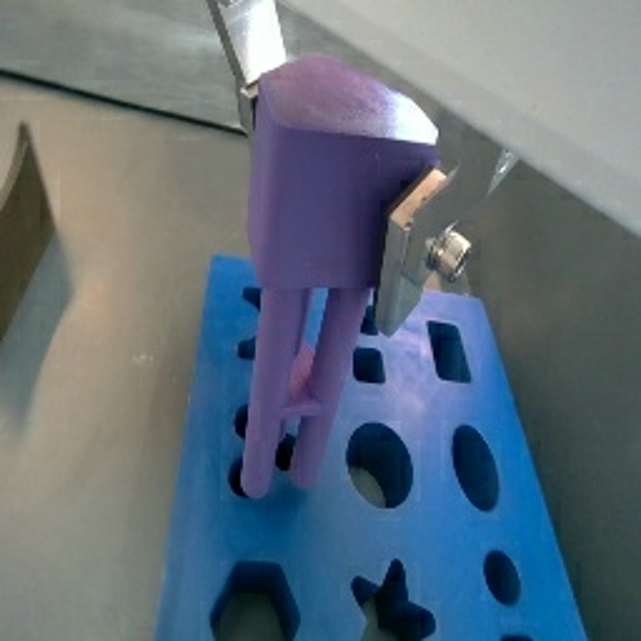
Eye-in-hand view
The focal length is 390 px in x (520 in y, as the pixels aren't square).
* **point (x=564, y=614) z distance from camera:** 0.22 m
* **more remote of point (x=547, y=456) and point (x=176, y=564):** point (x=547, y=456)
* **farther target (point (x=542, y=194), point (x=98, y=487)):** point (x=542, y=194)
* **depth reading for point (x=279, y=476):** 0.23 m
